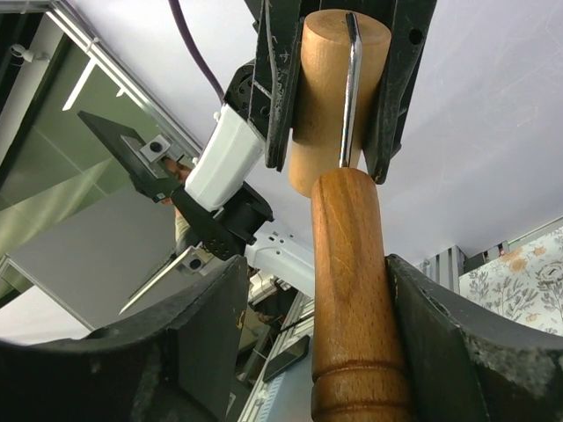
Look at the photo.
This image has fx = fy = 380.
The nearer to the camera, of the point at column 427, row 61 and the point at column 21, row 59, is the point at column 427, row 61.
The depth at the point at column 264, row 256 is twenty inches.
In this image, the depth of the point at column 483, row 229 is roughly twenty-nine inches.
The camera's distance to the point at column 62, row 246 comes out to eighty-one inches.
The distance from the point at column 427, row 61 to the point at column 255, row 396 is thirty-two inches.
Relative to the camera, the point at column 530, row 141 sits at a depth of twenty-four inches.
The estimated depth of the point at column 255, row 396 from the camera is thirty-six inches.
